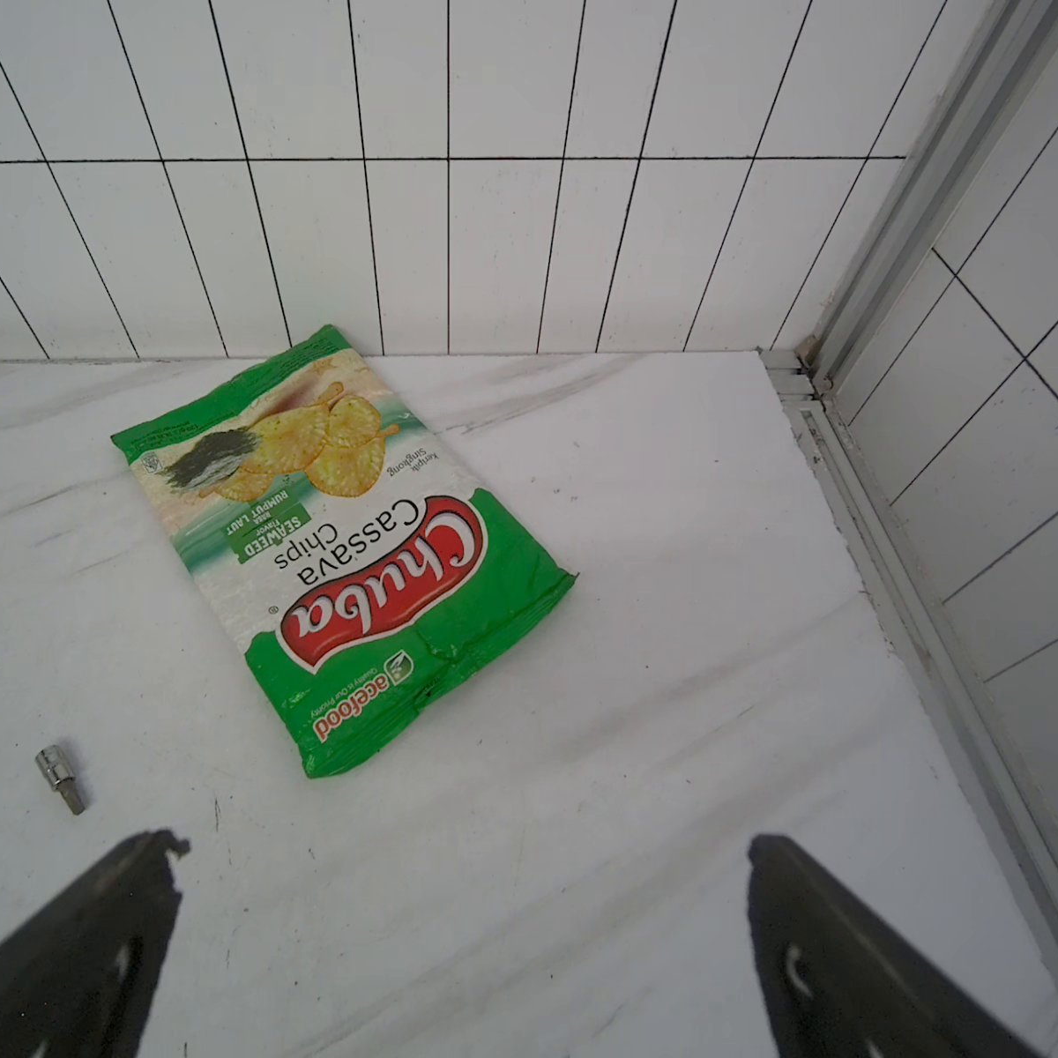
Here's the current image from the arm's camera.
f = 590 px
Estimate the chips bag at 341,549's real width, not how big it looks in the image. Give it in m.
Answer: 0.176 m
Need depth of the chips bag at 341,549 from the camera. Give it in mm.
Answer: 369 mm
